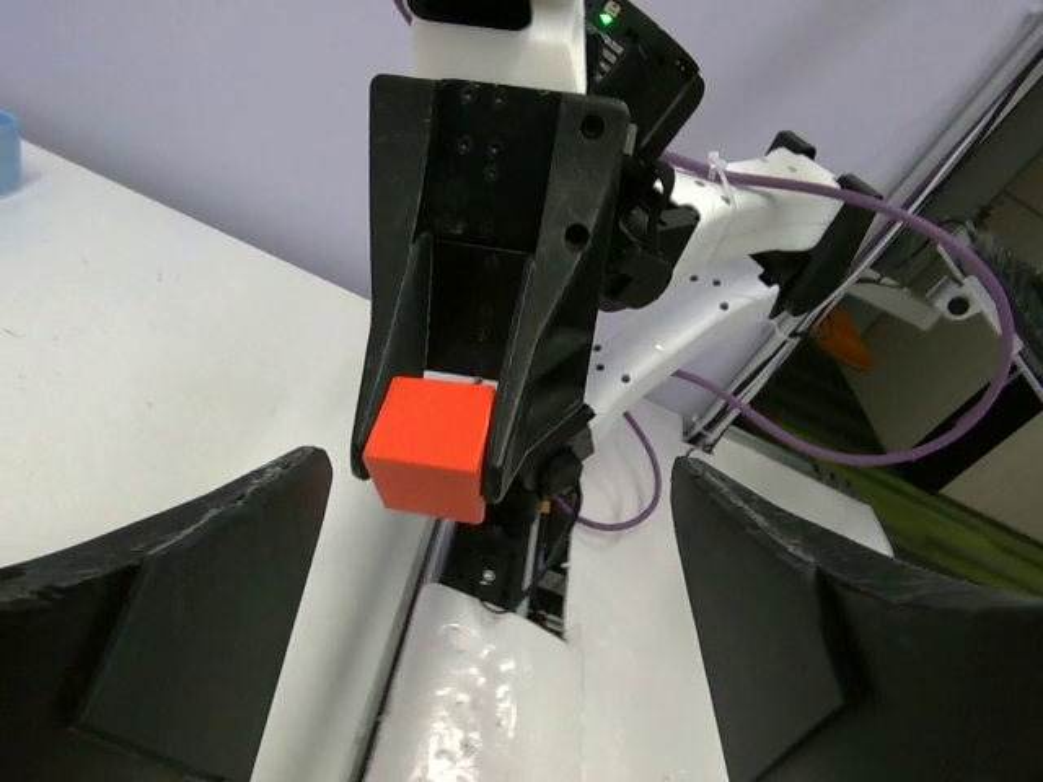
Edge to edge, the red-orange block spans 0.03 m.
